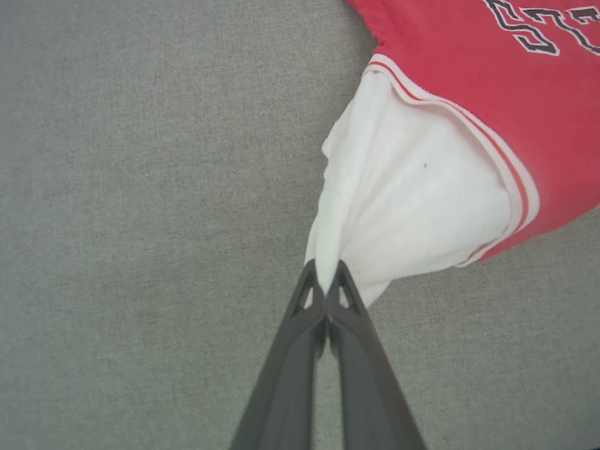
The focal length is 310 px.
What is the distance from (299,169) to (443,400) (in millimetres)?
173

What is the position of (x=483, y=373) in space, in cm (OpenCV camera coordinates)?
(11.4, 9.3, 18.0)

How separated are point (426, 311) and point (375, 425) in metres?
0.148

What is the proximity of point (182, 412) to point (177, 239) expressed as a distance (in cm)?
11.0

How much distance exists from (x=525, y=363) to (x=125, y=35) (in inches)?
14.93

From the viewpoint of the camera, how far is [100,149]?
23.2 centimetres

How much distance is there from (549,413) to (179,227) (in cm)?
26.6

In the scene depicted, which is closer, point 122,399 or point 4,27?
point 122,399

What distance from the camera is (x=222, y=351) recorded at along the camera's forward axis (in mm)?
199

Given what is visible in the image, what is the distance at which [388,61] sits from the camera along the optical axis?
0.181m

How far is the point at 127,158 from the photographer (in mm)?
225

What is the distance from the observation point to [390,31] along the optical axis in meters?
0.196

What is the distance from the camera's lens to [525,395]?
17.7 cm

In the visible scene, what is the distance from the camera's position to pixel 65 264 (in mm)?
222

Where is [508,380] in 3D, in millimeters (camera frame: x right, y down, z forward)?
(130, 98, 178)

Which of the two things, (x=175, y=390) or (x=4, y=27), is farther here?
(x=4, y=27)

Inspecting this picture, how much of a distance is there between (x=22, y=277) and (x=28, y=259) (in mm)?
14

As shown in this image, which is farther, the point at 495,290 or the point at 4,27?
the point at 4,27

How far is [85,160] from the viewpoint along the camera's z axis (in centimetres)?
23.3

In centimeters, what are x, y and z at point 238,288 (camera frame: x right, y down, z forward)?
(-3.8, 4.0, 20.0)

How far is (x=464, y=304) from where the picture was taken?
7.17 inches
